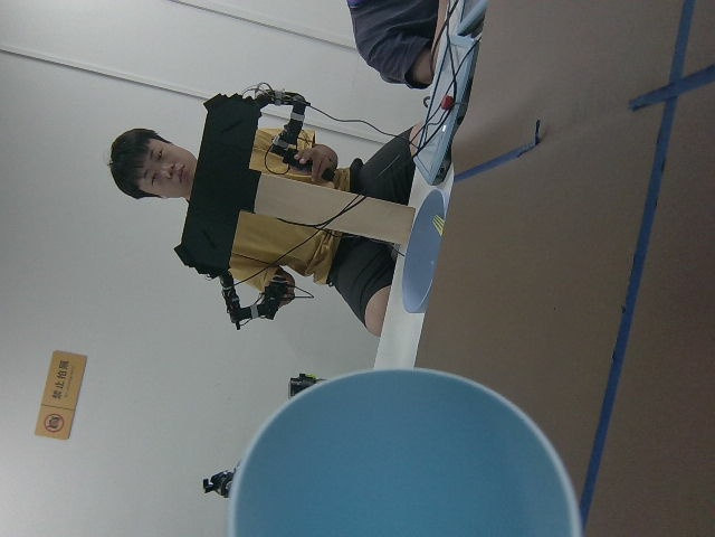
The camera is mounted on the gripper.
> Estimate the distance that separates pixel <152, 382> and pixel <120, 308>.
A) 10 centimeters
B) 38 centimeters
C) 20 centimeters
B
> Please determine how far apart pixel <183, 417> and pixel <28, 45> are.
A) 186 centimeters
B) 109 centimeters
A
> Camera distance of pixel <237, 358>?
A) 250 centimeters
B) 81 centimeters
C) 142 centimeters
A
